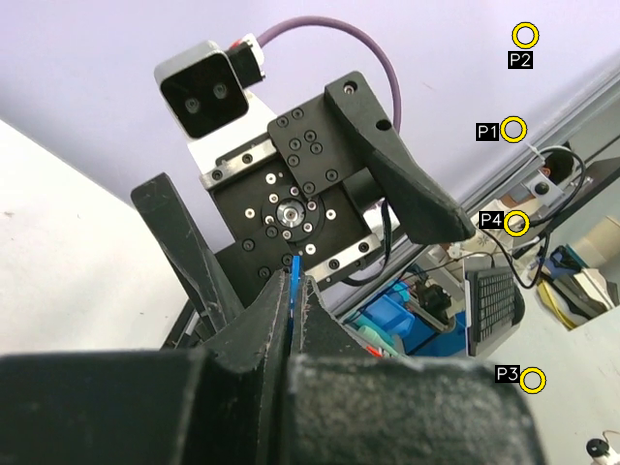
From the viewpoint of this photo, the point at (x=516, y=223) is 67.1 cm away.
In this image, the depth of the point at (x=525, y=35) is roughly 60.0 cm.
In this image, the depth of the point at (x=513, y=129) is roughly 67.3 cm.
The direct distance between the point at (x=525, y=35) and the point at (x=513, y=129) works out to 15.0 cm.
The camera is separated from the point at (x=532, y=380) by 224.2 cm.
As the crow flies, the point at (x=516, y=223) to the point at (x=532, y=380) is 204.3 cm.
